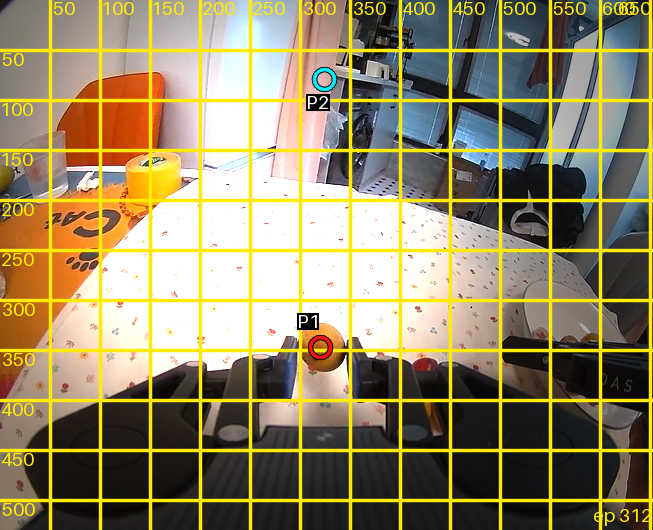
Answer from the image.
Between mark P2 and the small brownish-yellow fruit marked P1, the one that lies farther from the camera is mark P2.
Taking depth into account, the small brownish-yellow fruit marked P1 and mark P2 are 1.165 m apart.
